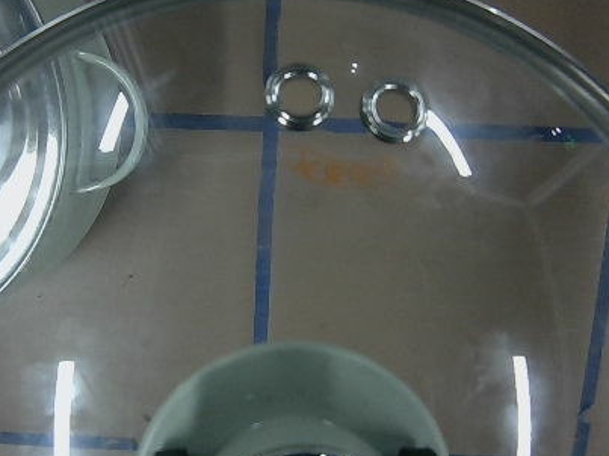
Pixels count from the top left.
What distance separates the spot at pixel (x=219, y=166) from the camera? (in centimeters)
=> 45.8 cm
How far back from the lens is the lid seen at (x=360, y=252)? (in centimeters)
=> 46.9 cm
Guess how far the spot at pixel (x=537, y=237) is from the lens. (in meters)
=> 0.450 m
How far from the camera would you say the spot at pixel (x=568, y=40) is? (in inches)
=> 18.1 in
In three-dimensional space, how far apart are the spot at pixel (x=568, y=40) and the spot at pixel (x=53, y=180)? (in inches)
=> 13.0 in
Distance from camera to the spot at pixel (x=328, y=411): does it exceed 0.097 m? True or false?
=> true
